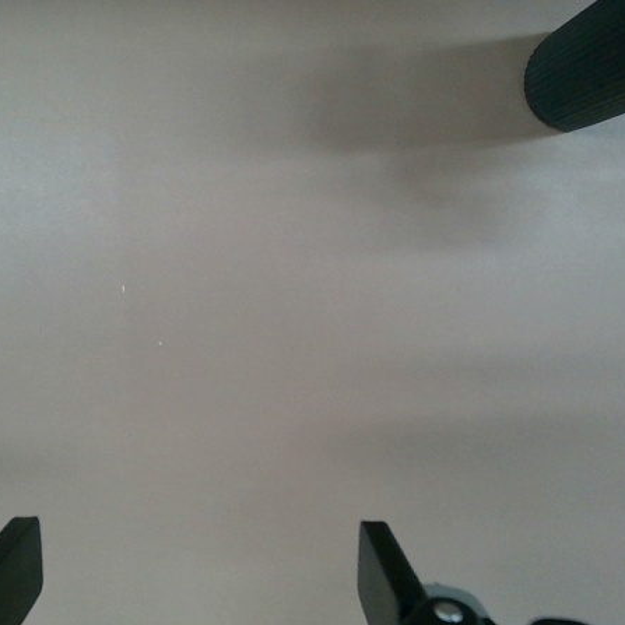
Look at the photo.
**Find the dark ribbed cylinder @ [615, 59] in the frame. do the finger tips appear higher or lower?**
Lower.

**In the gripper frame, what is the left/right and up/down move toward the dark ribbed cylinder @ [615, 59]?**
11.0 inches right; 9.1 inches up.

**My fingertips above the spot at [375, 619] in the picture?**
Yes.

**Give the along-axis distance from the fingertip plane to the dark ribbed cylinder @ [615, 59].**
~9.6 inches.

